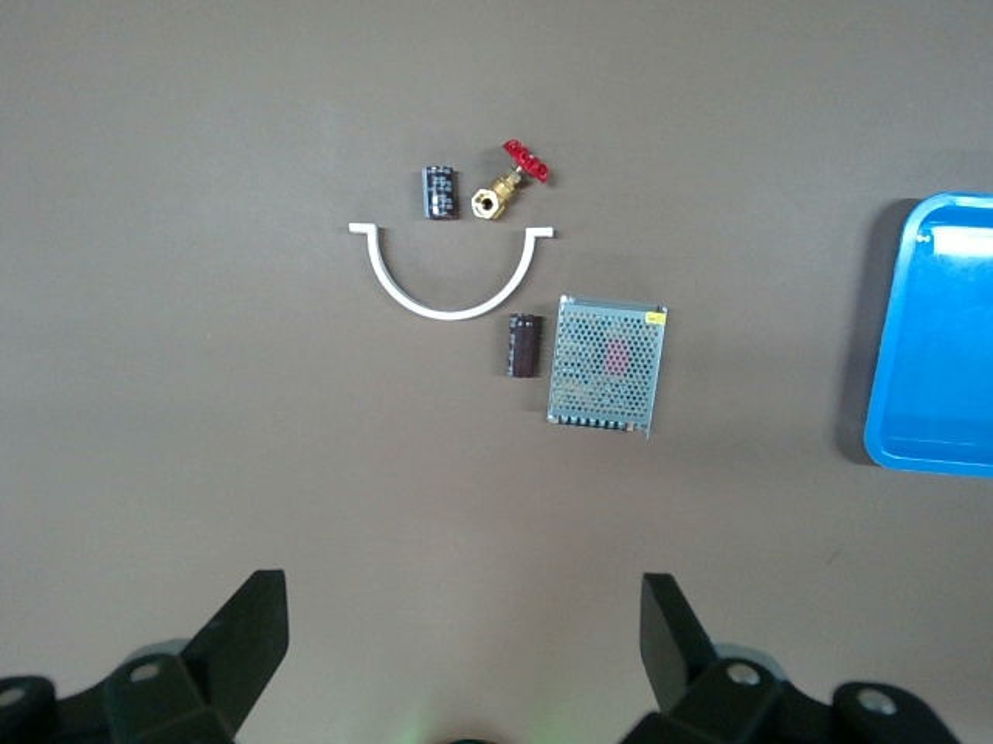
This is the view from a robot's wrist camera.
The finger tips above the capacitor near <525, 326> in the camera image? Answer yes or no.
No.
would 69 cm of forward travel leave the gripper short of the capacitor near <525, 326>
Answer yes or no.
no
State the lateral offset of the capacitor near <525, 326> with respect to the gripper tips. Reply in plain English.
My estimate is 3.3 cm right.
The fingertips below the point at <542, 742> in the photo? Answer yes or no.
No.
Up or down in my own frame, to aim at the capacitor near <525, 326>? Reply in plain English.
Looks like up.
